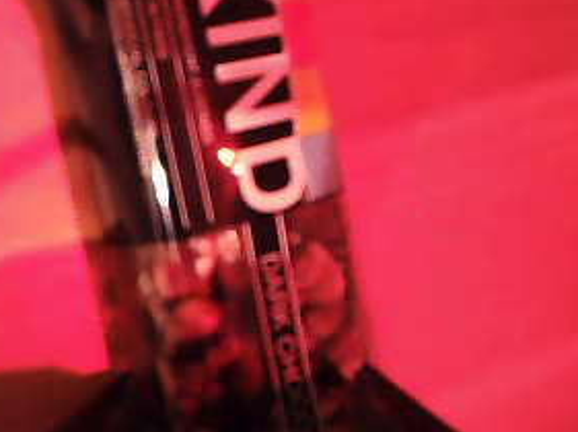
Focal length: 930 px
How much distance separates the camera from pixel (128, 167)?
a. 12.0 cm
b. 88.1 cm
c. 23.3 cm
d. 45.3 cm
a.
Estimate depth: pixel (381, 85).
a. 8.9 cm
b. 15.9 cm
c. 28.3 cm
b.
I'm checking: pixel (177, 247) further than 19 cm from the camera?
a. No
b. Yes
a.
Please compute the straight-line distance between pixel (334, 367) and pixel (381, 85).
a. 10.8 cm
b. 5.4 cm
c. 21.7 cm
b.
